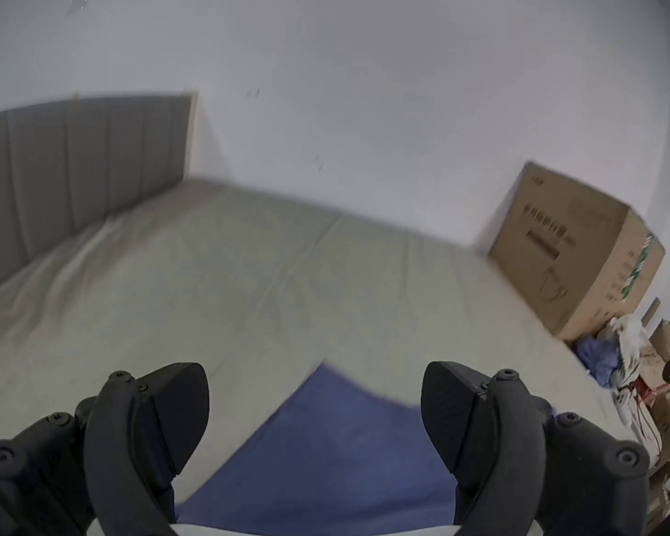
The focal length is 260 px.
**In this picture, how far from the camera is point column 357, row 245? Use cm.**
approx. 84.4 centimeters

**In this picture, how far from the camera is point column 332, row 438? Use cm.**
approx. 31.8 centimeters

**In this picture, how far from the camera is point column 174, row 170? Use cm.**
approx. 88.5 centimeters

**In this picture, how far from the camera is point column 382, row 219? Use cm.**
approx. 113.8 centimeters

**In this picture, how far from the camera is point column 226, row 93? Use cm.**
approx. 86.2 centimeters

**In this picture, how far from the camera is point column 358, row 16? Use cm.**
approx. 69.1 centimeters

